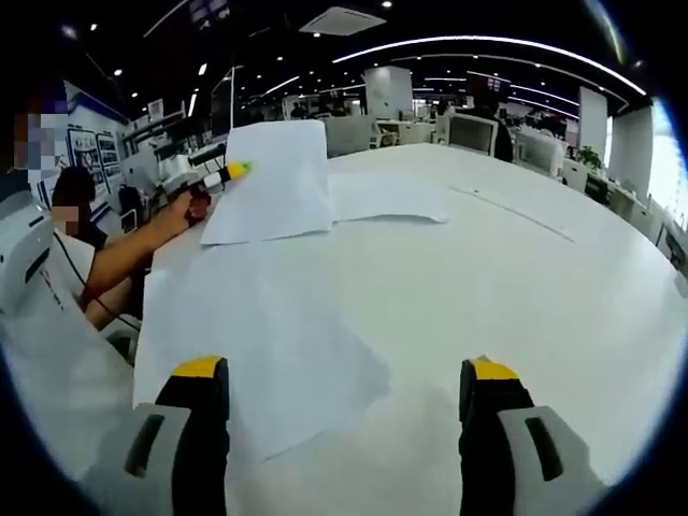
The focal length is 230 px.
Estimate depth: the surface at (467, 231). [cm] A rough figure will do.
The surface at (467, 231) has a depth from the camera of 28cm.
For this image, determine the depth of the surface at (344, 171). [cm] A rough figure will do.
Along the camera's viewing axis, the surface at (344, 171) is 57cm out.
Compared with the surface at (224, 211), is the surface at (536, 278) farther from the camera? True or false?
false
I need to know: is the surface at (468, 163) nearer the camera than the surface at (239, 432) is? True or false?
false
